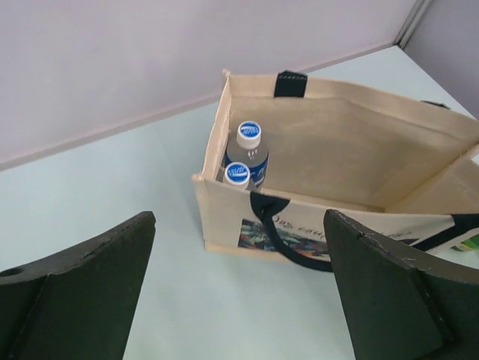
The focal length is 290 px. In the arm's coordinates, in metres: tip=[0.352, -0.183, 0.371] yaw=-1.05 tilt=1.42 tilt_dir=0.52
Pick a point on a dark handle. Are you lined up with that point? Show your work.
Dark handle: pixel (265, 205)
Where the gripper would land if lowered vertically: (232, 311)
Offset right in the picture ≈ 0.028 m
Offset up in the picture ≈ 0.061 m
Picture right, in the arm's axes = (cos(yaw), sin(yaw)) = (cos(-1.05), sin(-1.05)) = (0.498, -0.867)
Picture up, in the arm's axes = (-sin(yaw), cos(yaw)) = (0.867, 0.498)
Move = offset right * picture right + offset up * picture up = 0.028 * (0.498, -0.867) + 0.061 * (0.867, 0.498) = (0.067, 0.006) m
Goal = tip + move = (0.352, -0.183) + (0.067, 0.006) = (0.419, -0.177) m
Length of the move = sqrt(0.067^2 + 0.006^2) = 0.067 m
Lined up (within 0.02 m)? 0.067 >= 0.02, so no
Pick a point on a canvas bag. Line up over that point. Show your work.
Canvas bag: pixel (385, 157)
Where the gripper would land if lowered vertically: (232, 311)
Offset right in the picture ≈ 0.228 m
Offset up in the picture ≈ 0.199 m
Picture right, in the arm's axes = (cos(yaw), sin(yaw)) = (cos(-1.05), sin(-1.05)) = (0.498, -0.867)
Picture up, in the arm's axes = (-sin(yaw), cos(yaw)) = (0.867, 0.498)
Move = offset right * picture right + offset up * picture up = 0.228 * (0.498, -0.867) + 0.199 * (0.867, 0.498) = (0.286, -0.099) m
Goal = tip + move = (0.352, -0.183) + (0.286, -0.099) = (0.638, -0.282) m
Length of the move = sqrt(0.286^2 + (-0.099)^2) = 0.303 m
Lined up already (within 0.02 m)? 0.303 >= 0.02, so no
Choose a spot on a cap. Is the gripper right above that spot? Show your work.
Cap: pixel (248, 136)
Where the gripper would land if lowered vertically: (232, 311)
Offset right in the picture ≈ 0.016 m
Offset up in the picture ≈ 0.179 m
Picture right, in the arm's axes = (cos(yaw), sin(yaw)) = (cos(-1.05), sin(-1.05)) = (0.498, -0.867)
Picture up, in the arm's axes = (-sin(yaw), cos(yaw)) = (0.867, 0.498)
Move = offset right * picture right + offset up * picture up = 0.016 * (0.498, -0.867) + 0.179 * (0.867, 0.498) = (0.163, 0.075) m
Goal = tip + move = (0.352, -0.183) + (0.163, 0.075) = (0.515, -0.108) m
Length of the move = sqrt(0.163^2 + 0.075^2) = 0.179 m
Lined up (within 0.02 m)? 0.179 >= 0.02, so no
